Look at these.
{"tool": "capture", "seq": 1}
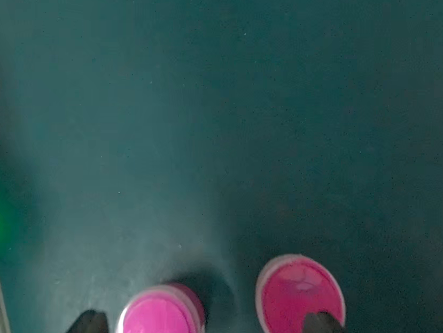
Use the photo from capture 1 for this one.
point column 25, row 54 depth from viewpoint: 22 cm
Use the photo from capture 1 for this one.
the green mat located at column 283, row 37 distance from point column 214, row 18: 4 cm
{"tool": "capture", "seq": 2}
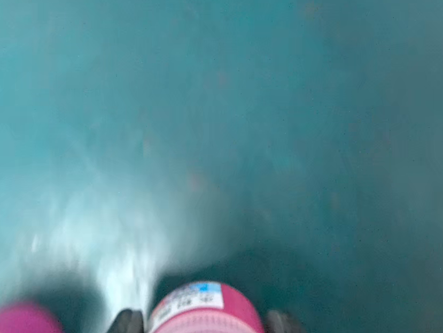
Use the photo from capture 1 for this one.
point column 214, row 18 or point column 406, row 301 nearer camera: Point column 406, row 301
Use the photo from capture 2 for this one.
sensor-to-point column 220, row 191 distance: 11 cm
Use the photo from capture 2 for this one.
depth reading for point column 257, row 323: 9 cm
